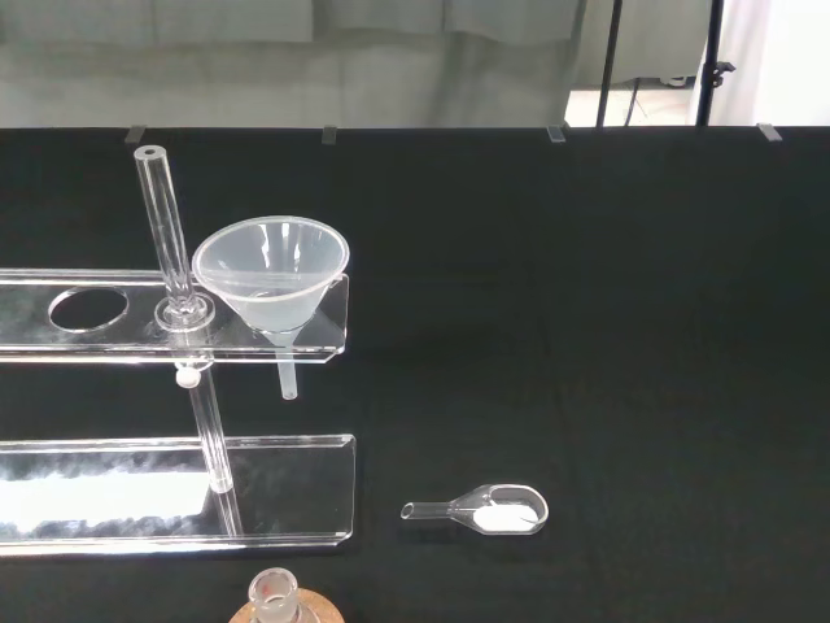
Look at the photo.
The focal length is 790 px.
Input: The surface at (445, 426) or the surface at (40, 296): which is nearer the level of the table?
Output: The surface at (445, 426).
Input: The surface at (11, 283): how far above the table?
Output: 18.7 cm.
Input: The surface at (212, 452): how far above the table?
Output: 4.9 cm.
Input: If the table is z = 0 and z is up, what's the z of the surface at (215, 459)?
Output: 4.2 cm.
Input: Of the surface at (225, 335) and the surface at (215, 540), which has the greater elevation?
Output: The surface at (225, 335).
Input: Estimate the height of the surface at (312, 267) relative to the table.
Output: 19.6 cm.
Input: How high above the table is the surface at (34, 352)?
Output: 18.3 cm.
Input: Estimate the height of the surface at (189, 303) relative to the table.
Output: 18.4 cm.
